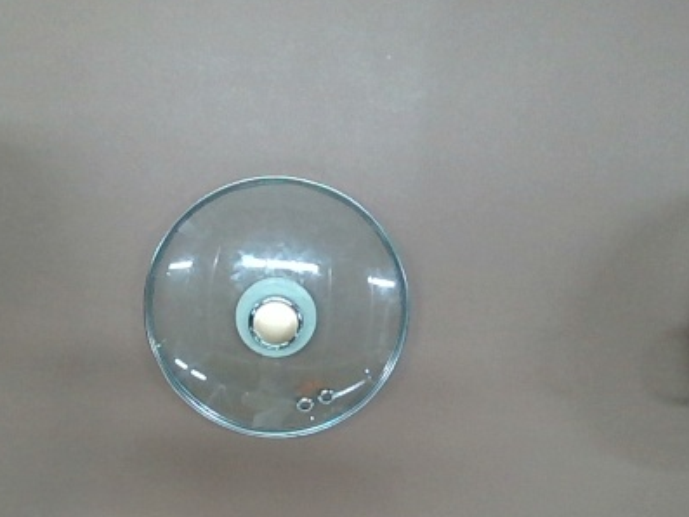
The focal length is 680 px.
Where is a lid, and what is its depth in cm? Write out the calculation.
Position in the image: (276, 307)
Opposite edges: (146, 307), (406, 307)
Size in the image = 406 - 146 = 260 px
True size ≈ 23.6 cm
Distance from the camera = focal length * true size / size in the image = 680 * 23.6 / 260 = 61.7 cm
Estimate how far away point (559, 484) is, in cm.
63.5
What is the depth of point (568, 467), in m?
0.631
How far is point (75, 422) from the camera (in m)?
0.640
